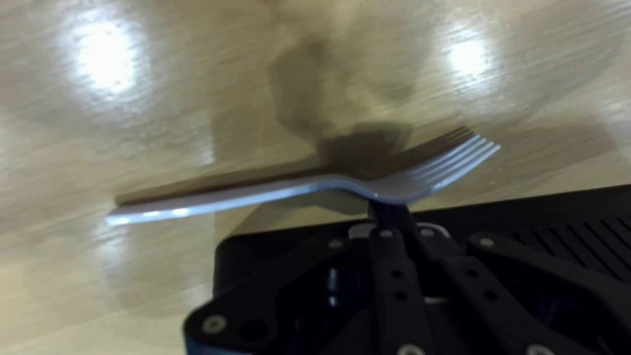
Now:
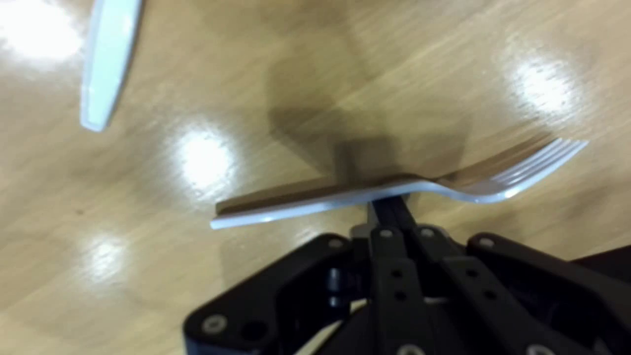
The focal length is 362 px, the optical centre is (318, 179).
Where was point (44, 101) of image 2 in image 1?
out of view
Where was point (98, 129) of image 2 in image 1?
out of view
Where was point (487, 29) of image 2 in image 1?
out of view
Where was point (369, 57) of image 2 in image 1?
out of view
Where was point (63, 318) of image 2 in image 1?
out of view
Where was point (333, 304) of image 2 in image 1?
on the gripper
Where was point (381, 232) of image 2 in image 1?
on the gripper
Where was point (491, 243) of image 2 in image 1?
on the gripper
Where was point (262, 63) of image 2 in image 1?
out of view
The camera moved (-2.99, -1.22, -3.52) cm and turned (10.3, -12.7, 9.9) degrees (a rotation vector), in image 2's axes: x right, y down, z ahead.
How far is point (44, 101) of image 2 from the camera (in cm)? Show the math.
In image 1: out of view, so can't triangulate
Estimated depth ≈ 13.2 cm
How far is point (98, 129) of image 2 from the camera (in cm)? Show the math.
In image 1: out of view, so can't triangulate
Estimated depth ≈ 13.7 cm
